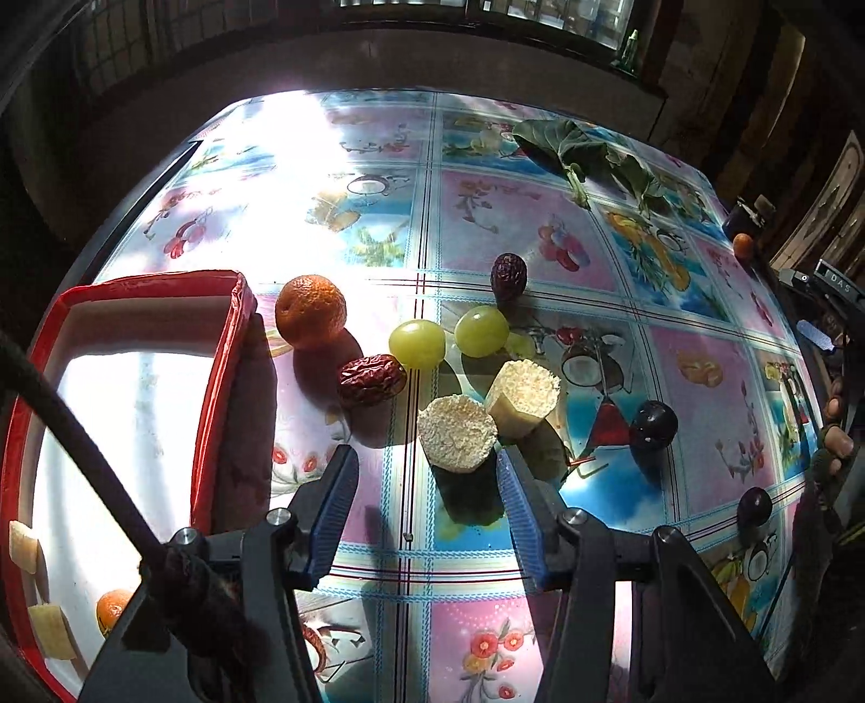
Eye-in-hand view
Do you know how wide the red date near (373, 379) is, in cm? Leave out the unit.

2.1

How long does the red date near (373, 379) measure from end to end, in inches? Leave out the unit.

1.2

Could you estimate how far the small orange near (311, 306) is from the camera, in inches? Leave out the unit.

5.5

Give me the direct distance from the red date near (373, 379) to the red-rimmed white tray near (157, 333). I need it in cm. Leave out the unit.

14.7

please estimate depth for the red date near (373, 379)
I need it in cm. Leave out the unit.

13.9

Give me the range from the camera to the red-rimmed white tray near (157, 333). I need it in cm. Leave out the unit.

15.5

